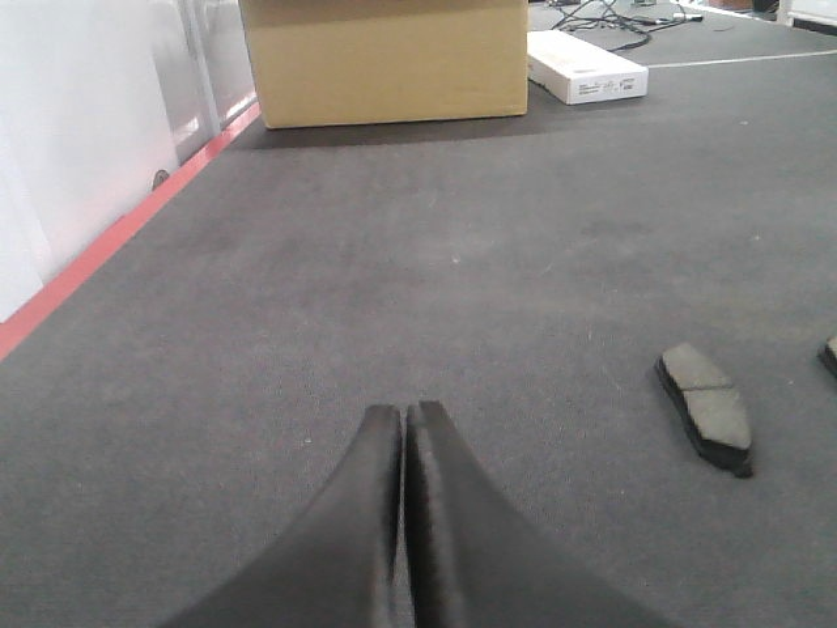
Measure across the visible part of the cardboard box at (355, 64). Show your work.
Real size ≈ 45.4 cm
Edge pixels: (253, 64), (526, 64)
Apparent size = 526 − 253 = 273 px
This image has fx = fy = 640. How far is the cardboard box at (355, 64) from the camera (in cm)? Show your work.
Distance from the camera = focal length × real size ÷ apparent size = 640 × 45.4 ÷ 273 = 106.4 cm
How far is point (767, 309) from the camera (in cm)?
49.6
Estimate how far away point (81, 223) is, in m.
0.770
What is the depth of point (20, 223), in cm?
67.8
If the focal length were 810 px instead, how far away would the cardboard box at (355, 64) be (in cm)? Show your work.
Distance from the camera = focal length × real size ÷ apparent size = 810 × 45.4 ÷ 273 = 134.7 cm
